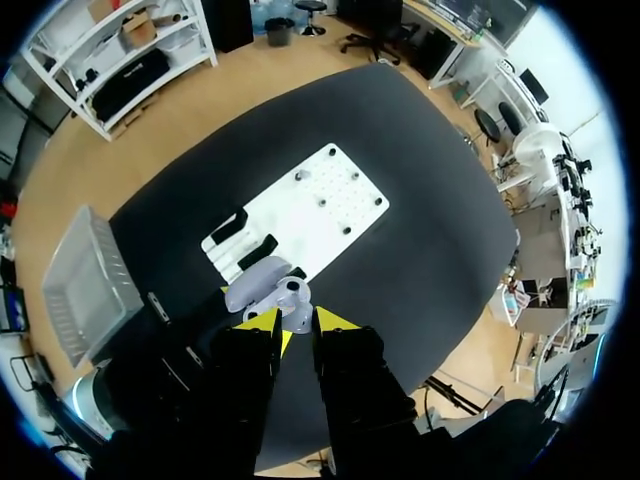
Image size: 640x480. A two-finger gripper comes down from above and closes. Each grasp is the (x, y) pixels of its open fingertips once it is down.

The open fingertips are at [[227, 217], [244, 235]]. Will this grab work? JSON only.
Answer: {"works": true}

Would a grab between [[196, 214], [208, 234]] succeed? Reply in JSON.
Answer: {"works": false, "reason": "misses"}

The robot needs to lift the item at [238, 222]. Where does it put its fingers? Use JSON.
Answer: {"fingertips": [[224, 219], [240, 238]]}

